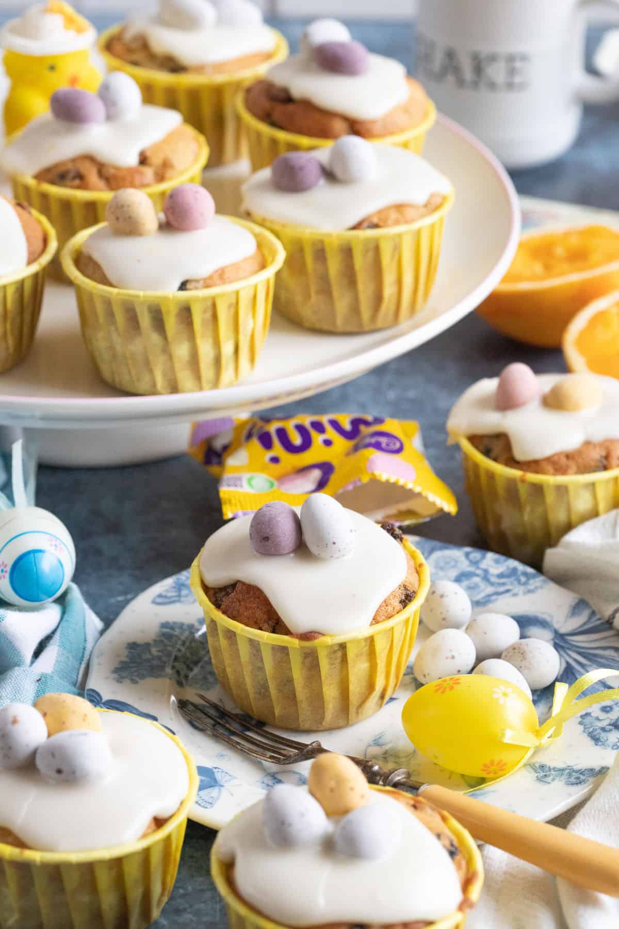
Query: The yellow fluted cupcake case at (312, 665) or the yellow candy wrapper: which one is nearer the camera?
Result: yellow fluted cupcake case
Query: Give your best guess for how wide the yellow plastic egg at (470, 724) is. Answer in metres. Number only.
Result: 0.030
Query: Can I get the width of the white mini egg at (74, 756), in metres? Number only.
Result: 0.014
